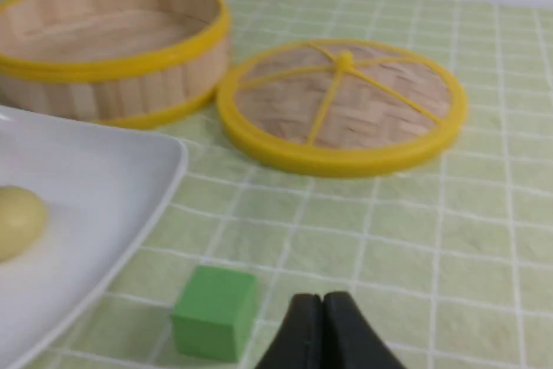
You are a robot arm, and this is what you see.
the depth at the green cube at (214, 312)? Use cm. 26.6 cm
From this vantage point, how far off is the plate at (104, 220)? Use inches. 14.3 in
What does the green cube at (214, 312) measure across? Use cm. 4.6 cm
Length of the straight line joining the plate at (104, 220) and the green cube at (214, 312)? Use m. 0.138 m
